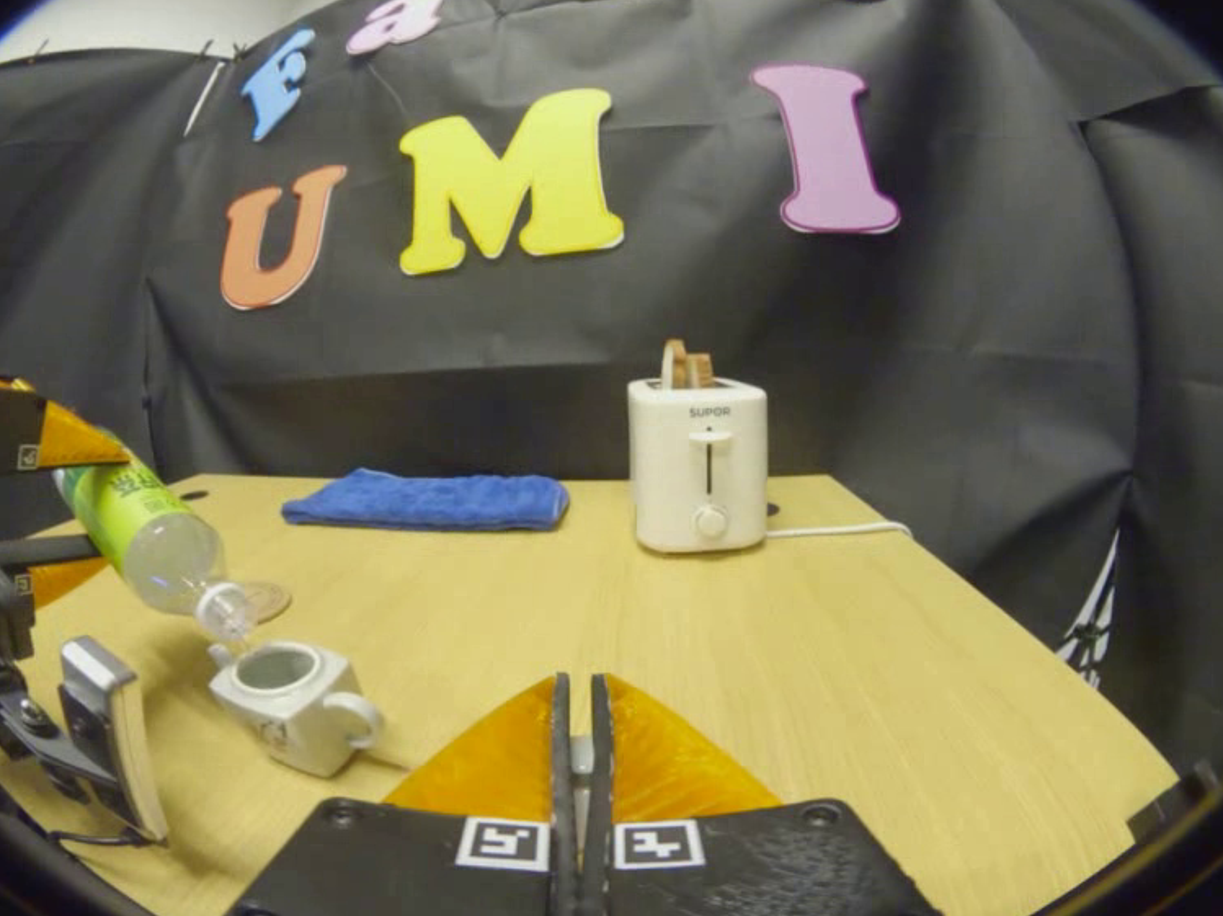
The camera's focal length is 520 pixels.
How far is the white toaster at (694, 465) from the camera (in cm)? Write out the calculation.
True span ~ 12.5 cm
Edge pixels: (631, 465), (766, 465)
Apparent span = 766 - 631 = 135 px
Distance from the camera = focal length * true span / apparent span = 520 * 12.5 / 135 = 48.1 cm
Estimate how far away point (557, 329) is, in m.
0.69
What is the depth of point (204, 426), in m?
0.87
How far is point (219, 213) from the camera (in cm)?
78.7
